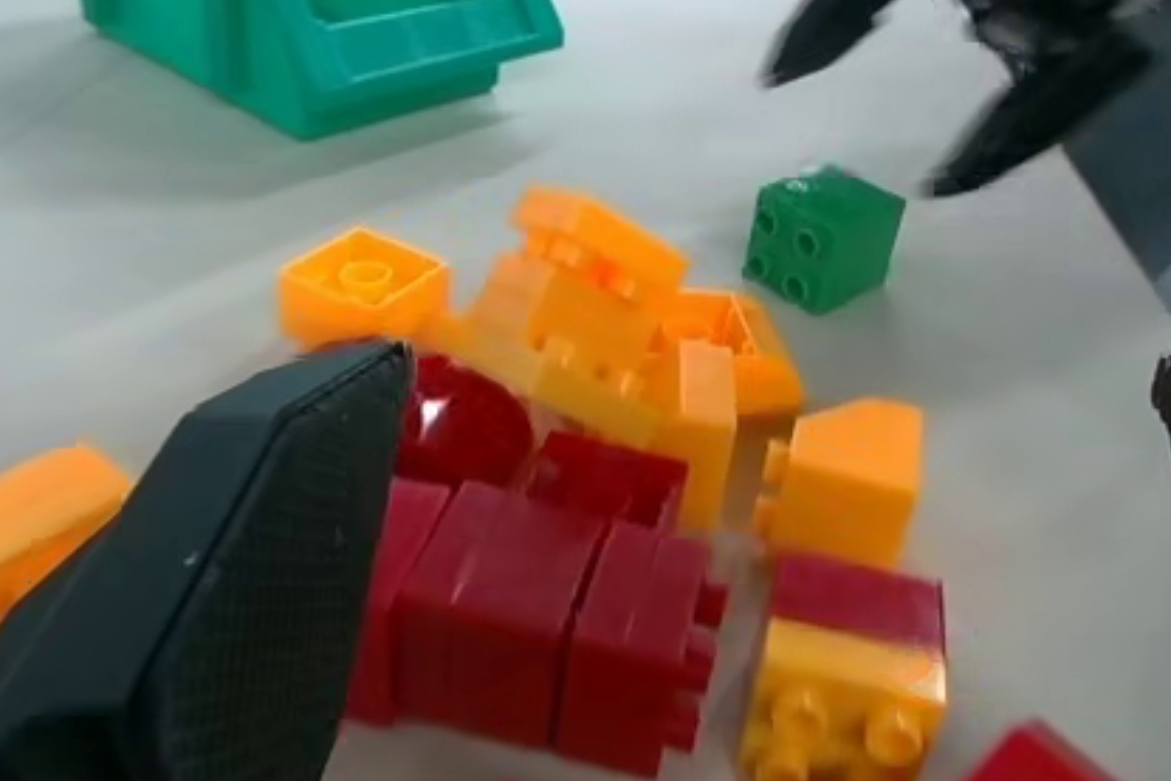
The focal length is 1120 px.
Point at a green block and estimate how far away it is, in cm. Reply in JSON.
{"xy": [825, 226], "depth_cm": 34.4}
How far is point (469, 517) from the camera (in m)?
0.199
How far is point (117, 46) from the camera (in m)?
0.452
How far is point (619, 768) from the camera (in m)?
0.187
